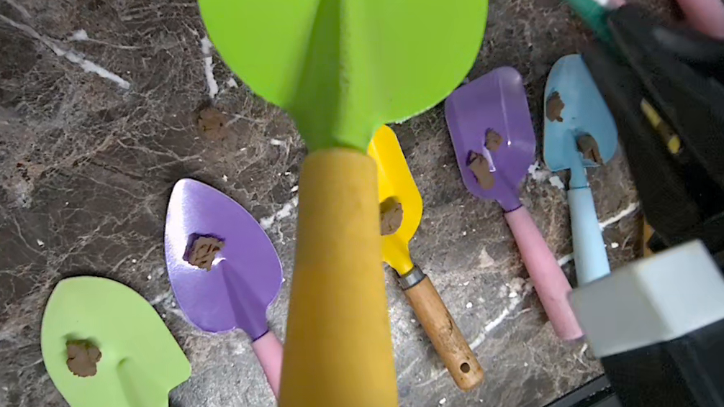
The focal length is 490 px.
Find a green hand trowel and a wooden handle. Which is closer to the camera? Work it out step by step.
Green hand trowel: pixel (116, 362), depth ~ 31.5 cm
Wooden handle: pixel (422, 296), depth ~ 34.8 cm
Depths: 31.5 < 34.8
Closer to the camera: green hand trowel
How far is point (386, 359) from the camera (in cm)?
8.5
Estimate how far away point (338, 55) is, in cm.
10.9
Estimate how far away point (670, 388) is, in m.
0.126
